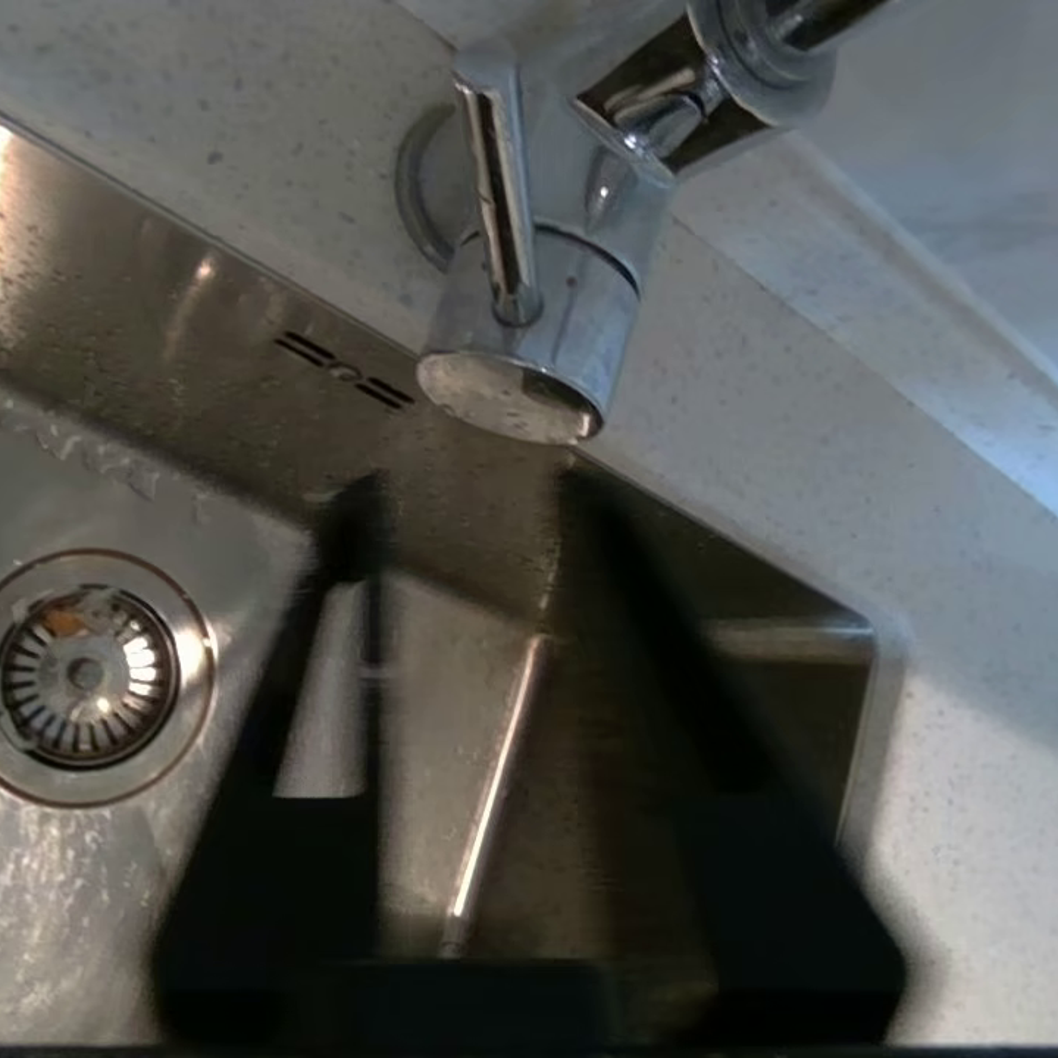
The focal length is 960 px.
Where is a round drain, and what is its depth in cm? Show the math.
Position in the image: (85, 651)
Edges: (83, 551), (83, 804)
Size in pixels = 804 - 551 = 253 px
True size ≈ 11.9 cm
Depth = focal length × true size / size in pixels = 960 × 11.9 / 253 = 45.2 cm
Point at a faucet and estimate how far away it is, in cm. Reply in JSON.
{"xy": [660, 85], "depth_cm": 19.0}
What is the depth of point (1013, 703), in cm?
41.8
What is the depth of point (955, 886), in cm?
39.1
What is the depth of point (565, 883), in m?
0.478
